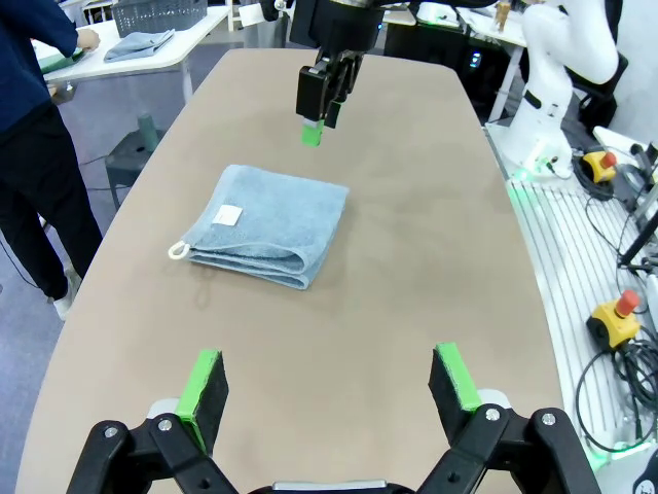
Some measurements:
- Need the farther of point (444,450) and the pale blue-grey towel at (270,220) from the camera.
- the pale blue-grey towel at (270,220)
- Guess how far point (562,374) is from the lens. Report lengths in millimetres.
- 516mm
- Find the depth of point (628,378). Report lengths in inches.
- 18.9in
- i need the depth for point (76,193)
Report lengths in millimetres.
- 898mm
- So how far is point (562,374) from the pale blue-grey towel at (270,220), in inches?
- 20.8in
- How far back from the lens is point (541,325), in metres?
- 0.411m
